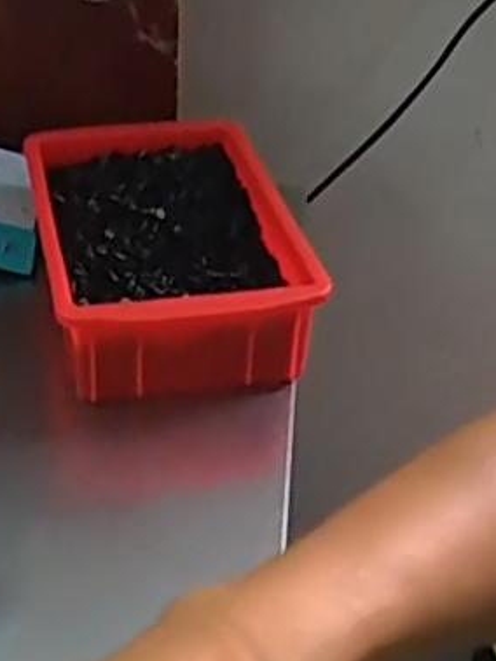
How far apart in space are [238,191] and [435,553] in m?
0.342

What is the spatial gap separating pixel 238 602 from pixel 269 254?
0.315 metres

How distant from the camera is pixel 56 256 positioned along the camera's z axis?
0.496m

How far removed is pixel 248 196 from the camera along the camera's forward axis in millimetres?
576

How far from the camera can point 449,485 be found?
0.967ft

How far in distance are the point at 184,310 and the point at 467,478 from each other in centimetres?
20.3

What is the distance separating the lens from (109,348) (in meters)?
0.469

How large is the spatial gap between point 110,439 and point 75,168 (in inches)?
7.40

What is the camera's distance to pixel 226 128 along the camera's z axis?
24.01 inches

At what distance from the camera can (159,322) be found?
463 millimetres

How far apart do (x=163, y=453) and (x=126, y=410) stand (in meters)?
0.029

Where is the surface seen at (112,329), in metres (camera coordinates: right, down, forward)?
(-0.064, 0.000, 0.459)

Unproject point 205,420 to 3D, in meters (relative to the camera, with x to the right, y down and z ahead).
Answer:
(-0.022, 0.047, 0.504)

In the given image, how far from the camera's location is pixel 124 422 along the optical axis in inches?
19.46

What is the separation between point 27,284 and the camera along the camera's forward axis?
569mm

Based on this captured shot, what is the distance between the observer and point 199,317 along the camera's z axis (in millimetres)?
470

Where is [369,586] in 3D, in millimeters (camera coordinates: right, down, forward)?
(32, 68, 261)

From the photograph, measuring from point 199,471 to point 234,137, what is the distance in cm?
21.7
